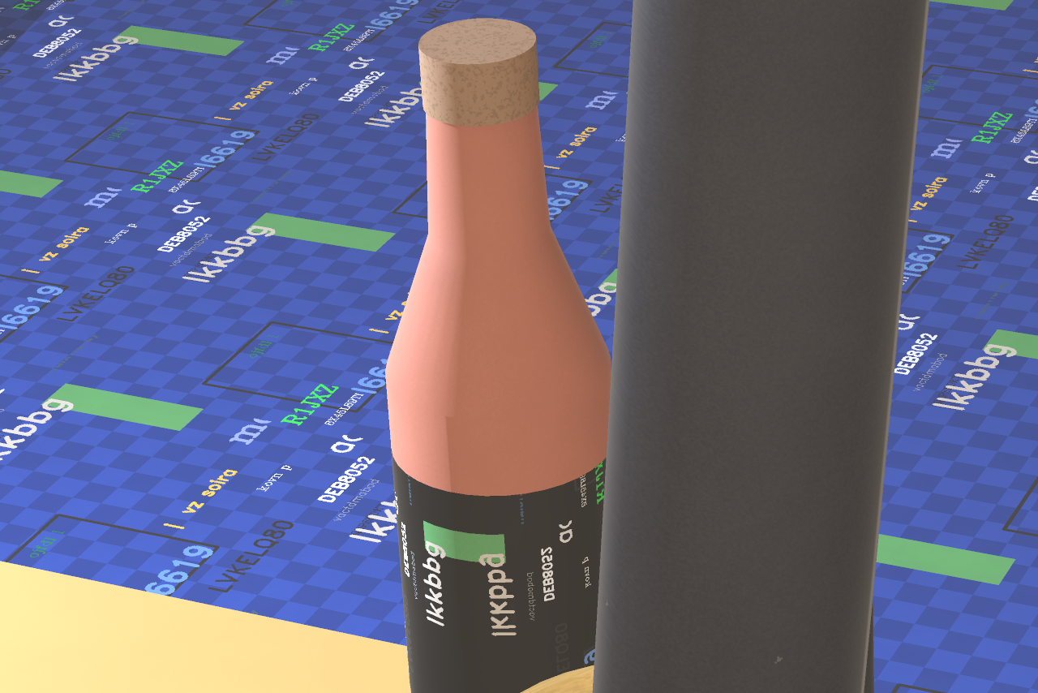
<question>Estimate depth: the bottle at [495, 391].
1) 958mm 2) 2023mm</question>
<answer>1) 958mm</answer>
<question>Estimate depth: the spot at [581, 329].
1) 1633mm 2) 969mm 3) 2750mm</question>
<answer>2) 969mm</answer>
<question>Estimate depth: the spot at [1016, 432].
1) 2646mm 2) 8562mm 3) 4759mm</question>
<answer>1) 2646mm</answer>
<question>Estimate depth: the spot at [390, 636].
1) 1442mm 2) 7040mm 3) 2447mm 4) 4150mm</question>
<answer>3) 2447mm</answer>
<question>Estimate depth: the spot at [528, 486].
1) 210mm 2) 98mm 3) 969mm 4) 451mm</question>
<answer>3) 969mm</answer>
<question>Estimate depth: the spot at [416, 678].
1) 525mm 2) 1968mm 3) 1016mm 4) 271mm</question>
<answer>3) 1016mm</answer>
